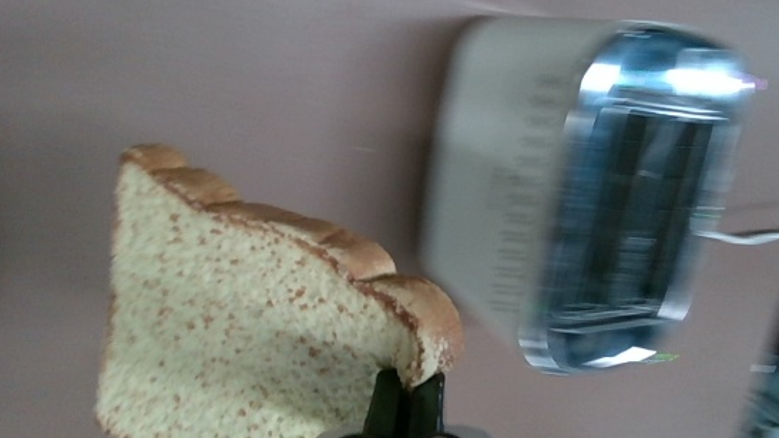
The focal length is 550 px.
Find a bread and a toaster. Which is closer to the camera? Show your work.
Bread: at (258, 322), depth ≈ 16.7 cm
Toaster: at (587, 134), depth ≈ 32.8 cm
Comparison: 16.7 < 32.8
Closer: bread
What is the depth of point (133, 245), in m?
0.18
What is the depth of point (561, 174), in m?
0.34
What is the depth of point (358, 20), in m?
0.42
